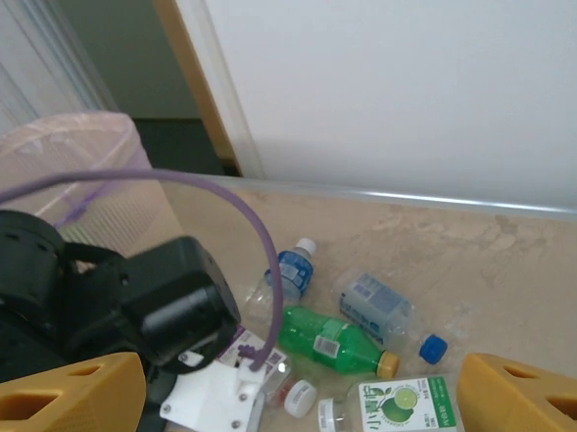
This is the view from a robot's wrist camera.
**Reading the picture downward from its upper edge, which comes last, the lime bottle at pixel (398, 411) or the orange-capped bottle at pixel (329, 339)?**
the lime bottle

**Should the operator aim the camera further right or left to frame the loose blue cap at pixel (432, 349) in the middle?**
right

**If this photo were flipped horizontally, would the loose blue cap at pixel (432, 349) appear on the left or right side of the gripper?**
left

